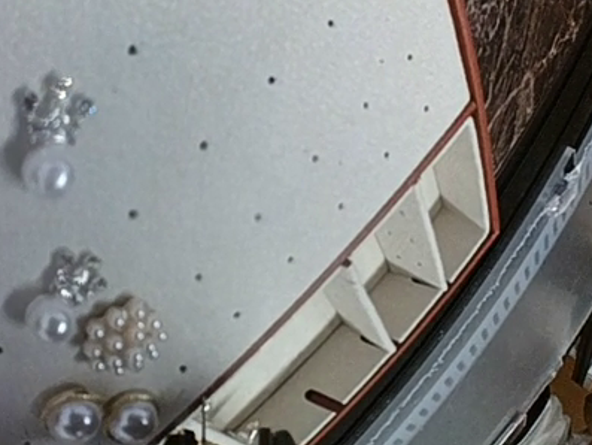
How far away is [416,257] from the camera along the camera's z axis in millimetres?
147

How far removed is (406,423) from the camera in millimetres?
258

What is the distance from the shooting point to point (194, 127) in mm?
70

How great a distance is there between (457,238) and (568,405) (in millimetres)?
999

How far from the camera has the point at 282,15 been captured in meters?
0.071

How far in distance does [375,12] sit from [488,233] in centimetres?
10.0

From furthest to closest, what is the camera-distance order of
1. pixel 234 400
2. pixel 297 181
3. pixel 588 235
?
pixel 588 235 → pixel 234 400 → pixel 297 181

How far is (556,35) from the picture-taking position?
0.627ft

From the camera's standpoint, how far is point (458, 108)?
4.47 inches

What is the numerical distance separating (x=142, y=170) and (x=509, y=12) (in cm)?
14.6

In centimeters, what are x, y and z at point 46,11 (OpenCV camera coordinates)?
(-2.7, -2.4, 4.9)

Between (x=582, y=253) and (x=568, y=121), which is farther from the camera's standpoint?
(x=582, y=253)

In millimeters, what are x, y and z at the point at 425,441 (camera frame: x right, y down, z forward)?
(87, 140, 306)

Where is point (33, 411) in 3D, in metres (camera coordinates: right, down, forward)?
(-0.042, 0.032, 0.073)

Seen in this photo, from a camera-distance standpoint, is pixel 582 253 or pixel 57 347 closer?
pixel 57 347

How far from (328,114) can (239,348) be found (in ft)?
0.158

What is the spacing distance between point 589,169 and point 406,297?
0.210 meters

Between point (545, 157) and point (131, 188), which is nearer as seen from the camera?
point (131, 188)

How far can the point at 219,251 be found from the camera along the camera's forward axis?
8.4cm

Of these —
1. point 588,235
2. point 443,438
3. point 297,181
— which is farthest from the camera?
point 588,235

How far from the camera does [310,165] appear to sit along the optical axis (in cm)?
8.9

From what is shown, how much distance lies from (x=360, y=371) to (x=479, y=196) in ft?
0.205

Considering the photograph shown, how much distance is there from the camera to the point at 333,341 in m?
0.158
